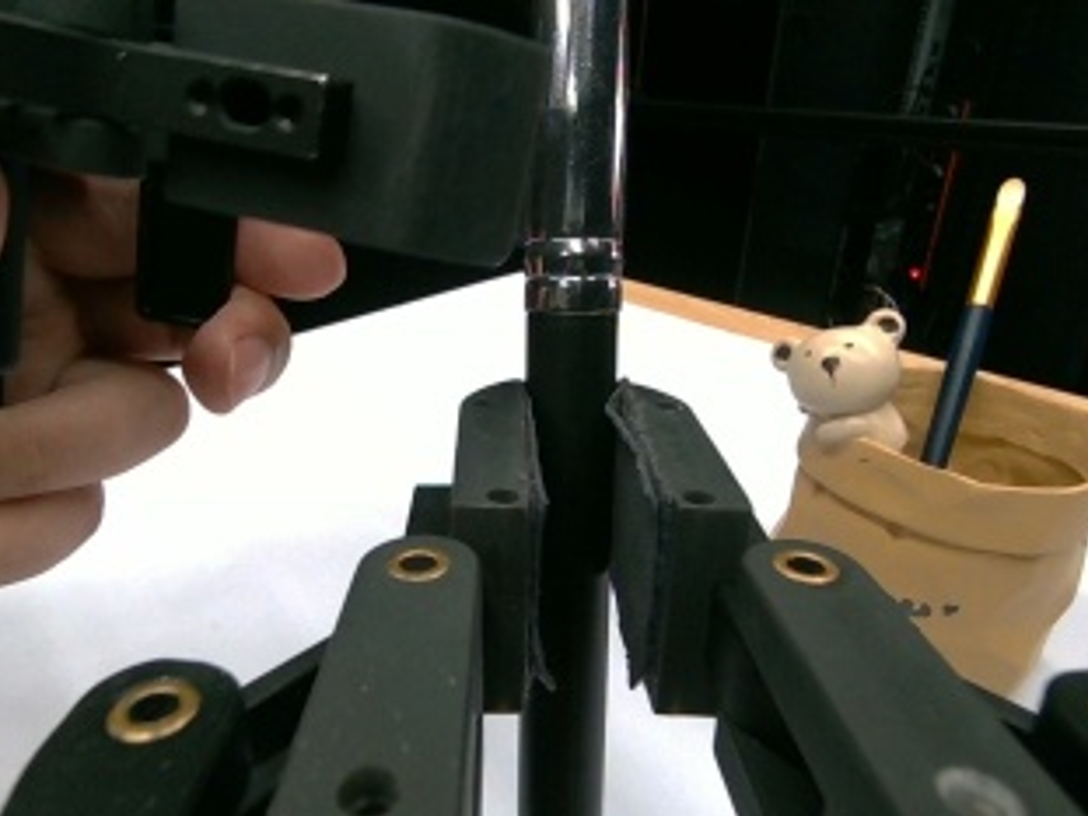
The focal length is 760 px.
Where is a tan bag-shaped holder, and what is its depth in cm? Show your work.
Location: (970, 534)
Edges: (857, 438), (1080, 577)
Size in pixels = √((1080 − 857)² + (577 − 438)²) = 263 px
Real size ≈ 6.8 cm
Depth = focal length × real size ÷ size in pixels = 760 × 6.8 ÷ 263 = 19.7 cm
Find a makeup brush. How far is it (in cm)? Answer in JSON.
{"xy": [963, 358], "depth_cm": 22.7}
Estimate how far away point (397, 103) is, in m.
0.08
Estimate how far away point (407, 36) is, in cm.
7.7
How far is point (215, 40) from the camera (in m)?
0.08
